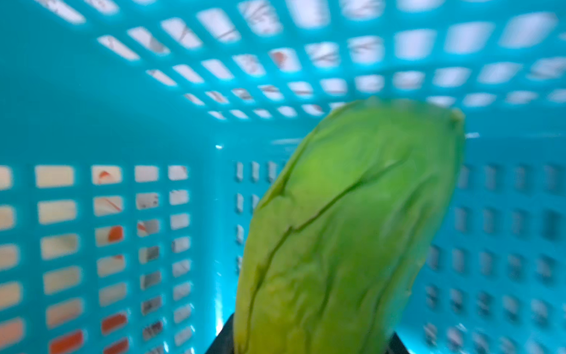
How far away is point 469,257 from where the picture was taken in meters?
0.089

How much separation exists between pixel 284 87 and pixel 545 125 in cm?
8.8

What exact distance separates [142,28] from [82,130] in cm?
4.4

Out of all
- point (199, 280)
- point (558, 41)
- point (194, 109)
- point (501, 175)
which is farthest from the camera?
point (199, 280)

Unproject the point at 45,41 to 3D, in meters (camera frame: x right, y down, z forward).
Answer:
(-0.062, -0.033, 0.072)

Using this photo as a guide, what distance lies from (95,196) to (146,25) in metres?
0.063

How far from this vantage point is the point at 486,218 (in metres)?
0.086

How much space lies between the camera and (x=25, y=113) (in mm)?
79

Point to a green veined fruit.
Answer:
(345, 238)

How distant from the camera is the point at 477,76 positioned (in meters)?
0.063

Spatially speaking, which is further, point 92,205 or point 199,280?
point 199,280

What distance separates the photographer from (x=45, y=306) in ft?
0.295

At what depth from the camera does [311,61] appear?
0.228 ft

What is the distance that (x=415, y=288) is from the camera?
0.098m

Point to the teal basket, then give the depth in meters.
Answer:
(72, 124), 0.088 meters

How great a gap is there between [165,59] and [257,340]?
0.080 m

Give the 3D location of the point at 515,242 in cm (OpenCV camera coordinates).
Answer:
(8.7, 2.3, 8.3)

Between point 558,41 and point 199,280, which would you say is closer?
point 558,41

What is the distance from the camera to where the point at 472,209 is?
0.088 metres
